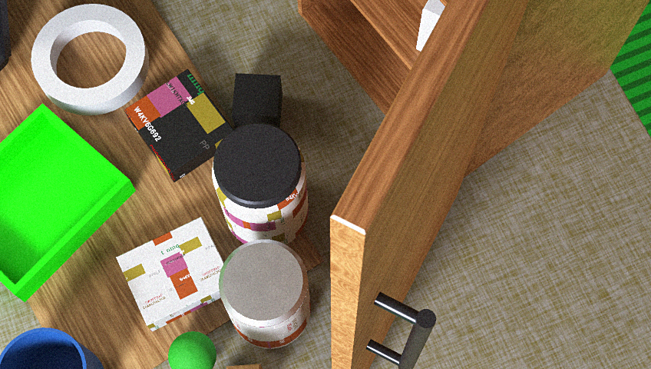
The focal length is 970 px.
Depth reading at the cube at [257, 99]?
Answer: approx. 36.6 in
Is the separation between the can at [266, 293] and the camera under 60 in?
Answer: yes
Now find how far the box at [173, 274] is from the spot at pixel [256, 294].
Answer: approx. 4.8 in
